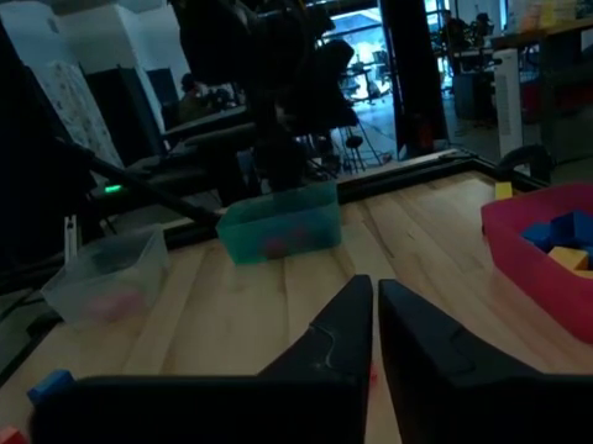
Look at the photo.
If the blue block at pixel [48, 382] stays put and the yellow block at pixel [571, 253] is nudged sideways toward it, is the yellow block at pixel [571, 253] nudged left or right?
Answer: Left.
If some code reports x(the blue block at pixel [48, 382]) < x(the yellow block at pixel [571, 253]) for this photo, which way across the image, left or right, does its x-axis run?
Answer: Right.
